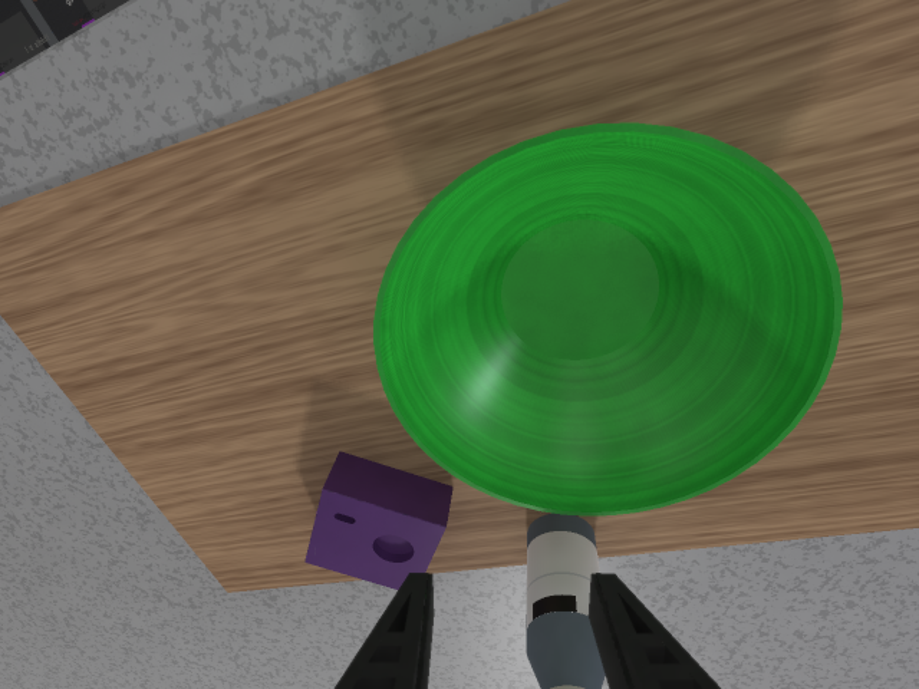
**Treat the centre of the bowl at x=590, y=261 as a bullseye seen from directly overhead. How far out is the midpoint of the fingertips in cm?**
3.1 cm

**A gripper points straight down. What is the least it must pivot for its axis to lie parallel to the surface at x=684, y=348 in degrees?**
45°

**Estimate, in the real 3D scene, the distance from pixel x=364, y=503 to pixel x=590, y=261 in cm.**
19.4 cm

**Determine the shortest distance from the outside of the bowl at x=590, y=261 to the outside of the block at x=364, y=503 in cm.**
7.8 cm

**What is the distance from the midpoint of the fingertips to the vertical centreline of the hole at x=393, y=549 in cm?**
17.7 cm

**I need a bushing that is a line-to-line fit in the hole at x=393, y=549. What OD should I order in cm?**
2.7 cm

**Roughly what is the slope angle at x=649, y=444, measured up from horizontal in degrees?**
55°

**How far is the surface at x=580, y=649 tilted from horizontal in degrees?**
66°

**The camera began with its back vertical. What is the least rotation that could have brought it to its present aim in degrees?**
58°

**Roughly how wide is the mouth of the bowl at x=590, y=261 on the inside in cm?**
17.4 cm

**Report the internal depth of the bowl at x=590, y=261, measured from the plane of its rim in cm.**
6.3 cm

